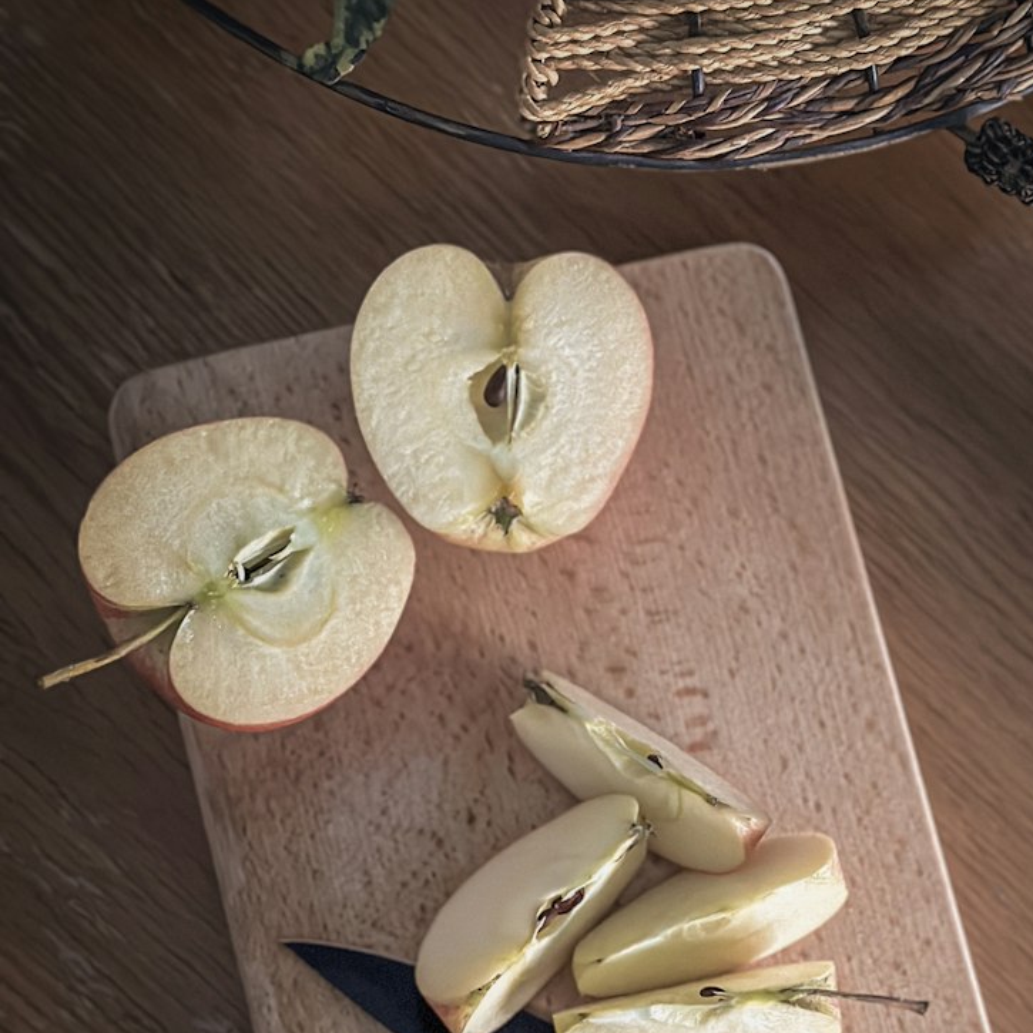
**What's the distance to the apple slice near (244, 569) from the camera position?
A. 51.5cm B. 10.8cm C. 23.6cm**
A. 51.5cm

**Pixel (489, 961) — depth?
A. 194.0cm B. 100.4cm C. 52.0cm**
C. 52.0cm

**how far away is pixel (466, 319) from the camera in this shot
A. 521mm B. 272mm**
A. 521mm

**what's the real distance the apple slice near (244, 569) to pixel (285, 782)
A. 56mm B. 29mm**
A. 56mm

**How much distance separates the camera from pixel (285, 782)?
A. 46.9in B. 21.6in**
B. 21.6in

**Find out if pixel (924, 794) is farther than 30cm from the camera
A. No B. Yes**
B. Yes

